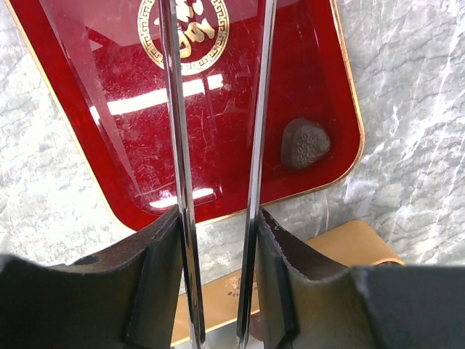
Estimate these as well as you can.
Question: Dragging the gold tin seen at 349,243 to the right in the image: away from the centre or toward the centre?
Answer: Away from the centre.

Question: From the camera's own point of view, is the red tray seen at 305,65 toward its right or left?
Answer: Right.

